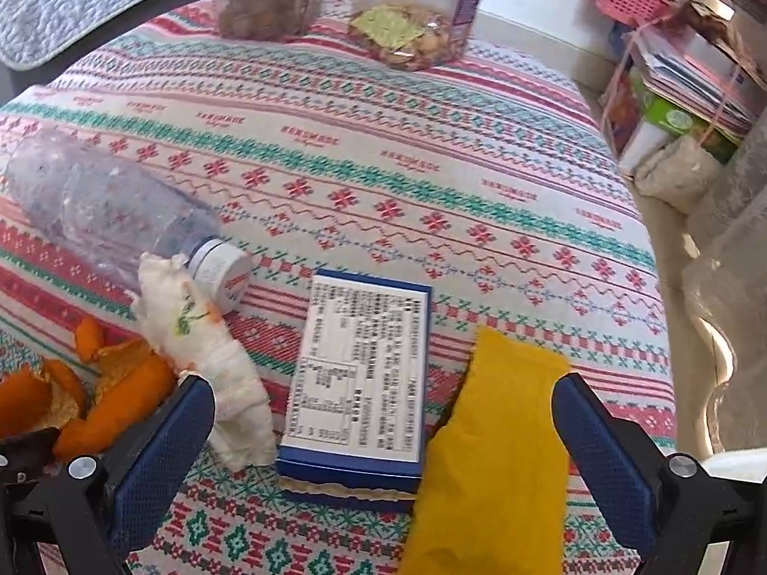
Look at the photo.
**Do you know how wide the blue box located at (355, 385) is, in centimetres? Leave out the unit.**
5.4

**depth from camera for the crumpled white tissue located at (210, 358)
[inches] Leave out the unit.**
5.3

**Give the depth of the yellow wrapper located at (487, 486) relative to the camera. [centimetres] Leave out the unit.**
15.1

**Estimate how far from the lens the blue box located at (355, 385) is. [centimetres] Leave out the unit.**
16.3

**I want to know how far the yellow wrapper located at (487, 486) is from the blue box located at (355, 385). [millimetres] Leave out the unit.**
70

